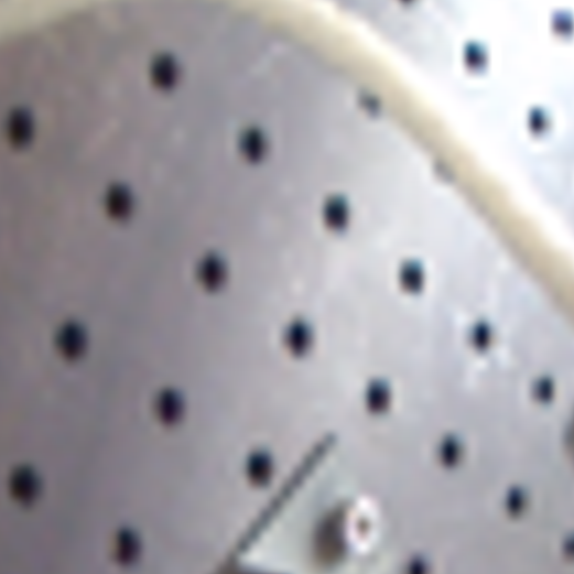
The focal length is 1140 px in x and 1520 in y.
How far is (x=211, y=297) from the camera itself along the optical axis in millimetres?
246

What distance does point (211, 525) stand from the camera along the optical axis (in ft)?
0.80

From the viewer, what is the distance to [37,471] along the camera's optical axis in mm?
225

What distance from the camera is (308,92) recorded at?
0.26 meters

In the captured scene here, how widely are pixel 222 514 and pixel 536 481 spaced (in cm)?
9.2

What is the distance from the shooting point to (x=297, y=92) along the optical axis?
260 mm

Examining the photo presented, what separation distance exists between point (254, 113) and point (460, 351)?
70mm

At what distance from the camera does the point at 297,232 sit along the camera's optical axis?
258 millimetres

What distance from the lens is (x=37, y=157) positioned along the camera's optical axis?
0.23 meters

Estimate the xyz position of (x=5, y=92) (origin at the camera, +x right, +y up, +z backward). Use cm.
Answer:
(-5.7, 3.0, -22.5)

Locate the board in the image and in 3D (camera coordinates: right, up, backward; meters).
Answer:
(211, 178), at (-0.016, 0.018, -0.247)

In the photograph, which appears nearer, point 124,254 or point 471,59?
point 124,254

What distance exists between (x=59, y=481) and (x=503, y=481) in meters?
0.12

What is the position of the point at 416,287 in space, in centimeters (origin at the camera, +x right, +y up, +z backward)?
(3.2, 0.0, -27.9)

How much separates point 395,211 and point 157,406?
68 millimetres

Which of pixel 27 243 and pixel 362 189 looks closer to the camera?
pixel 27 243

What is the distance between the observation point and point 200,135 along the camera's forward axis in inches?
9.71

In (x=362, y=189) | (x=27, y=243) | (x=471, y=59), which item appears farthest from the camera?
(x=471, y=59)
